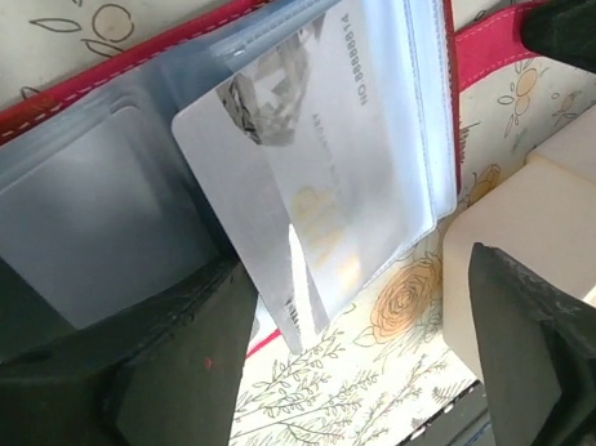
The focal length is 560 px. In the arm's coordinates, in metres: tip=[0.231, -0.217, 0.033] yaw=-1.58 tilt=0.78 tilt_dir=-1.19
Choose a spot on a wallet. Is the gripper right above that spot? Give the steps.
Wallet: at (47, 218)
Where the gripper would land: (340, 239)
Error right in the image ≈ -0.064 m
Error up in the image ≈ 0.036 m
Image right, in the arm's axes = (cos(yaw), sin(yaw)) = (cos(-1.58), sin(-1.58)) = (-0.009, -1.000)
Image up, in the arm's axes = (-sin(yaw), cos(yaw)) = (1.000, -0.009)
Move = error right * image right + error up * image up = -0.064 * (-0.009, -1.000) + 0.036 * (1.000, -0.009) = (0.037, 0.064) m
New position = tip + move = (0.231, -0.217) + (0.037, 0.064) = (0.268, -0.153) m
Distance to move = sqrt(0.037^2 + 0.064^2) = 0.074 m
Lined up (within 0.02 m)? 0.074 >= 0.02, so no
